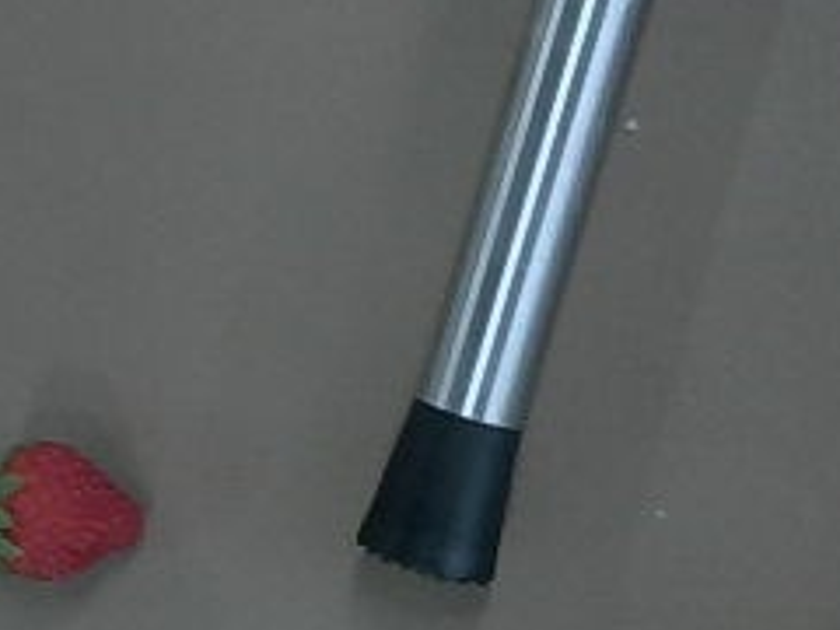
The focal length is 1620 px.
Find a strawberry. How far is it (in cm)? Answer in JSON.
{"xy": [61, 512], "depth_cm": 37.0}
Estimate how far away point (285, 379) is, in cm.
38.4
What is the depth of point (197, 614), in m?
0.390
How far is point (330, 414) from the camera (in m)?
0.381
